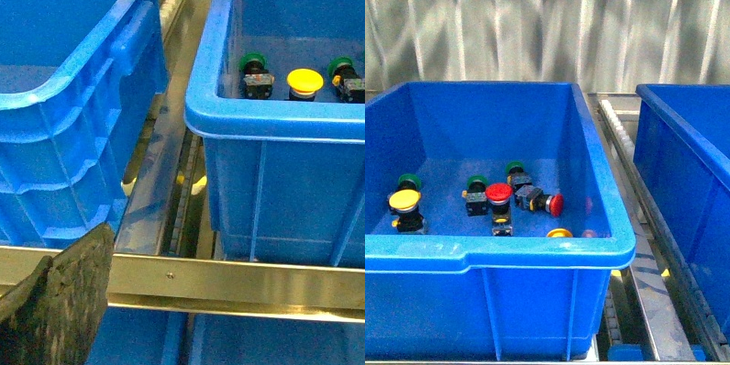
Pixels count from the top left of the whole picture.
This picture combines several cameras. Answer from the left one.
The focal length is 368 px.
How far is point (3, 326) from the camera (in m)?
0.063
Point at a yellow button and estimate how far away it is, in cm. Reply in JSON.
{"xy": [304, 81], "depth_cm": 43.1}
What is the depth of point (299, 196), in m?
0.237
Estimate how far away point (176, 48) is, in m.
0.618
